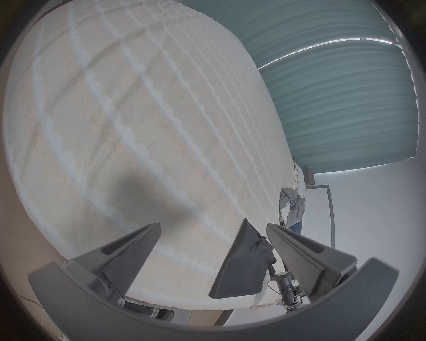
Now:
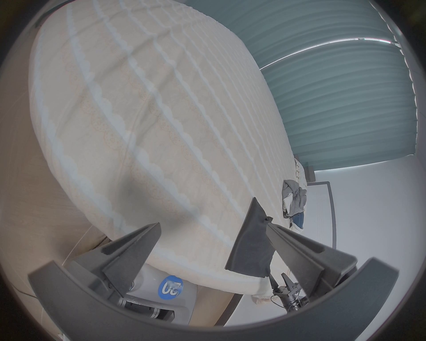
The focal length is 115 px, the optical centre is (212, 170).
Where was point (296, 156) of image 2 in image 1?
[296, 158]
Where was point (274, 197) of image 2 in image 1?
[270, 210]
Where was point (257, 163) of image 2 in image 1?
[250, 178]
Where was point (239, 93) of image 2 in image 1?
[231, 97]
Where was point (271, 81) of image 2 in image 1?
[269, 81]
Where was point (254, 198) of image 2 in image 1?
[245, 220]
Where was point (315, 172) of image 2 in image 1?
[314, 175]
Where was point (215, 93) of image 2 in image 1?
[199, 100]
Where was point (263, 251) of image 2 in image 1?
[255, 271]
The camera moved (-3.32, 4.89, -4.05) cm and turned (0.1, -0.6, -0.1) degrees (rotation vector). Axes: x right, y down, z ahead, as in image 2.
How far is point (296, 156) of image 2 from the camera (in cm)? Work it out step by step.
In image 1: (296, 158)
Lens distortion: too large to triangulate
Depth ~ 156.7 cm
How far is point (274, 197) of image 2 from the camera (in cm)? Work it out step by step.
In image 1: (270, 210)
Lens distortion: too large to triangulate
Depth ~ 47.6 cm
